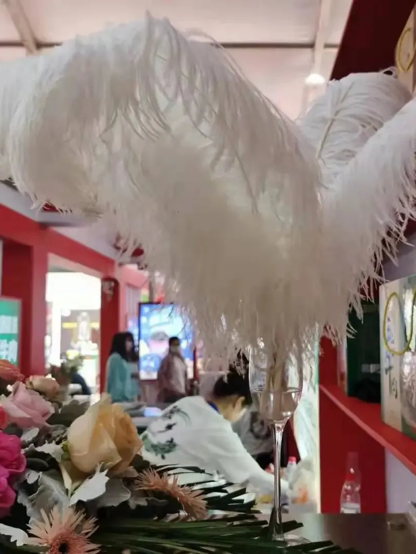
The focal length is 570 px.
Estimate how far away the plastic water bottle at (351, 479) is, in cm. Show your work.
Edge pixels: (350, 452), (350, 513)
Physical size ≈ 17.1 cm
Size in pixels = 513 - 452 = 61 px
Depth = focal length × physical size / size in pixels = 570 × 17.1 / 61 = 159.8 cm
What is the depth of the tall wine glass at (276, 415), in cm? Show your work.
Edge pixels: (282, 362), (270, 538)
Physical size ≈ 21.3 cm
Size in pixels = √((282 - 270)² + (538 - 362)²) = 176 px
Depth = focal length × physical size / size in pixels = 570 × 21.3 / 176 = 69.0 cm
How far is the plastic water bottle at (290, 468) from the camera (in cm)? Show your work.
Edge pixels: (295, 457), (287, 481)
Physical size ≈ 10.0 cm
Size in pixels = √((295 - 287)² + (481 - 457)²) = 25 px
Depth = focal length × physical size / size in pixels = 570 × 10.0 / 25 = 228.0 cm
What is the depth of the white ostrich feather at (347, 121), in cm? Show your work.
Edge pixels: (409, 92), (323, 183)
Physical size ≈ 17.0 cm
Size in pixels = √((409 - 323)² + (183 - 92)²) = 125 px
Depth = focal length × physical size / size in pixels = 570 × 17.0 / 125 = 77.5 cm
